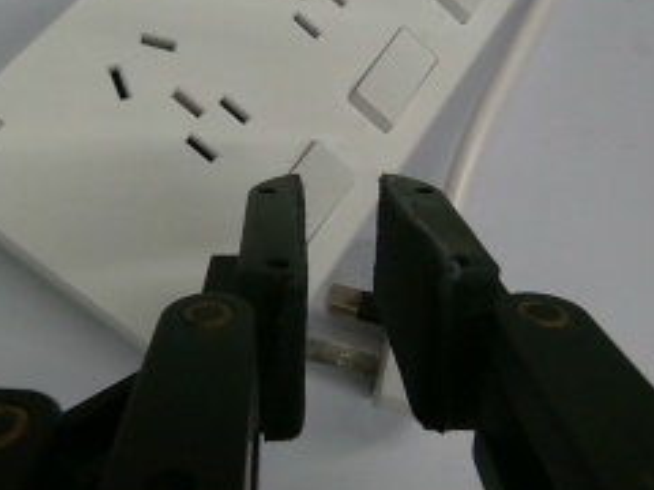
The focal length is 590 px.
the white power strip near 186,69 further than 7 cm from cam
Yep
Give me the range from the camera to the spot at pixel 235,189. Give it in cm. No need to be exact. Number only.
14
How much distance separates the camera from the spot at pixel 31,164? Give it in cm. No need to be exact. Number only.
12
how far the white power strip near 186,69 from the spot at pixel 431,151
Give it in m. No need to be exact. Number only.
0.08
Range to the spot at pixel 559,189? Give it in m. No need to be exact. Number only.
0.21
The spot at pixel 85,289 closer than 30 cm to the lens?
Yep
